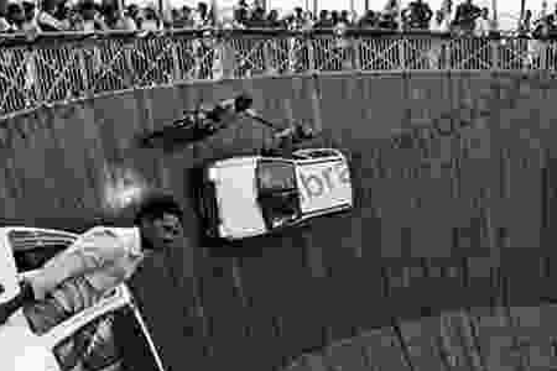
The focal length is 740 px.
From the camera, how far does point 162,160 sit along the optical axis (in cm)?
1059

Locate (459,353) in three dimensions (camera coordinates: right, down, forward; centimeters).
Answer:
(345, 319, 1405)

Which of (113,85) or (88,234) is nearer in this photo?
(88,234)

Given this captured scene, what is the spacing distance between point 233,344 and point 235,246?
149cm

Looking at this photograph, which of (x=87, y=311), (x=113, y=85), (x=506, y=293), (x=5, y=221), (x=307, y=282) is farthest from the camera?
(x=506, y=293)

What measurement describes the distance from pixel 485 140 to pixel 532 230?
210 centimetres

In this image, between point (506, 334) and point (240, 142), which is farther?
point (506, 334)

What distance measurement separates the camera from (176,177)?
10.8 m

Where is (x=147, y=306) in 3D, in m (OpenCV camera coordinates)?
(-1.72, 1.59, 9.65)

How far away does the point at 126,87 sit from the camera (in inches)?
412

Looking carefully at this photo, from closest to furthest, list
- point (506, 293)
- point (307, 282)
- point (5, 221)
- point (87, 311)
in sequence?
point (87, 311) < point (5, 221) < point (307, 282) < point (506, 293)

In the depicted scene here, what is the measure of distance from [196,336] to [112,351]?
469cm

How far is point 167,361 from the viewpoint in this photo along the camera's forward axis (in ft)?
32.2

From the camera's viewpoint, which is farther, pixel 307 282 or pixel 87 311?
pixel 307 282

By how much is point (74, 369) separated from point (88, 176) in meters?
4.40

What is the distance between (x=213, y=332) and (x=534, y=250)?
7672 millimetres

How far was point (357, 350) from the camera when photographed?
517 inches

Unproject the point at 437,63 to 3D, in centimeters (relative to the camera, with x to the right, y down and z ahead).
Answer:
(329, -252, 1538)

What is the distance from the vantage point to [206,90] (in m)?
11.8

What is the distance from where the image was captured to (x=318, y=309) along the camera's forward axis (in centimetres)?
1279

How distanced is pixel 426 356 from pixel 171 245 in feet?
19.4

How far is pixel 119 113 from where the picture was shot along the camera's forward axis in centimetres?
1011

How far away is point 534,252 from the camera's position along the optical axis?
15238 millimetres
